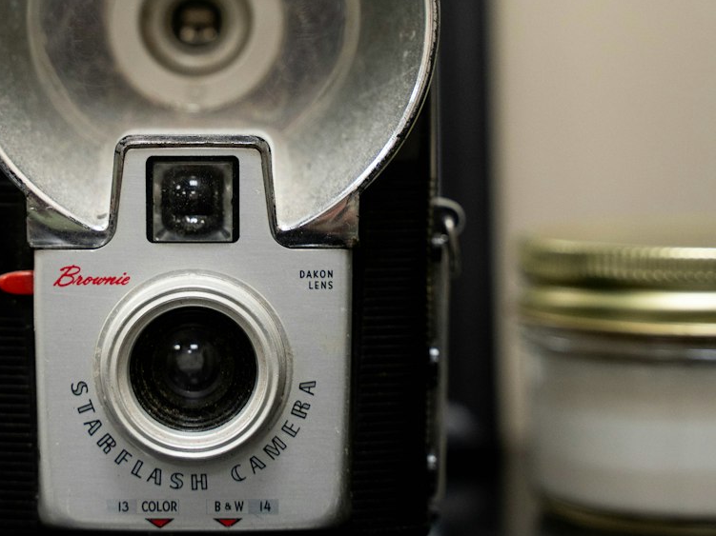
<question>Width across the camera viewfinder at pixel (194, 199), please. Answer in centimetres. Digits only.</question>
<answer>1.5</answer>
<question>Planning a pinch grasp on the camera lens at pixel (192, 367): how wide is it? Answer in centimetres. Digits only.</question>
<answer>2.1</answer>
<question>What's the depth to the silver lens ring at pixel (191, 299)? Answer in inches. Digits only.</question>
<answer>12.7</answer>
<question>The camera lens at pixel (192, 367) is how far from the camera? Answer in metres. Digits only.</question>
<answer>0.329</answer>
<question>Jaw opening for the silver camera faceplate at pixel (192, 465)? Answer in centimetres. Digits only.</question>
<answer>5.1</answer>
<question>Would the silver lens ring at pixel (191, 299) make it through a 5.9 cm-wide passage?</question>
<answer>yes</answer>
